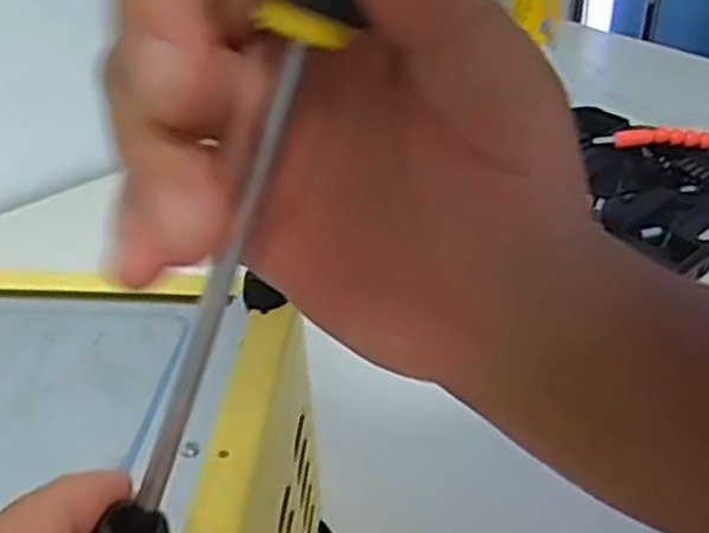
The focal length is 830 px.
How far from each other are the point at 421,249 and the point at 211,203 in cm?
4.9

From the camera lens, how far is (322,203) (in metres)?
0.176

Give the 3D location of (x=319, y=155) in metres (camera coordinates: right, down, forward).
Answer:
(-0.007, -0.023, 0.173)

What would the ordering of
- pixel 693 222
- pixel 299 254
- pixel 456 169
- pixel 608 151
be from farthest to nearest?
1. pixel 608 151
2. pixel 693 222
3. pixel 299 254
4. pixel 456 169

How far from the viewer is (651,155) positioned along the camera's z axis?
777mm

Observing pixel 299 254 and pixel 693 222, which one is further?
pixel 693 222

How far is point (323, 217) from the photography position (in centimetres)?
17.7

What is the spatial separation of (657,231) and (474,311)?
54.2cm

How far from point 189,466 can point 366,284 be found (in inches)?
5.47

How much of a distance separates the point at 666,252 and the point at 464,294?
0.529 meters

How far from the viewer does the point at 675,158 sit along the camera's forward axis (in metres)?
0.752

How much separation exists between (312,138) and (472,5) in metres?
0.051

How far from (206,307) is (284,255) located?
23 millimetres

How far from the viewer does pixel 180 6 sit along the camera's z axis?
13.0 centimetres

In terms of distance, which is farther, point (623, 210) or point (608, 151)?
point (608, 151)

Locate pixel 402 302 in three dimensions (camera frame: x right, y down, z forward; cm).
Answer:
(1.0, 0.8, 17.4)

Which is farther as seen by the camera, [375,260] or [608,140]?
[608,140]

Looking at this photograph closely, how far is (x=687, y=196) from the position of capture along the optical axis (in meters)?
0.725

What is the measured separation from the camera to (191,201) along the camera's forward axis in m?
0.135

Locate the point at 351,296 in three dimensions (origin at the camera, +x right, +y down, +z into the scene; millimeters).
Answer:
(-1, 6, 179)

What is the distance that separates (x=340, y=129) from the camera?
169 millimetres

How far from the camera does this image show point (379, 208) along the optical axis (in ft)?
0.556

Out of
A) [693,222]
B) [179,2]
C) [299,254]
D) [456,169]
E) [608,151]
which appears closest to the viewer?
[179,2]
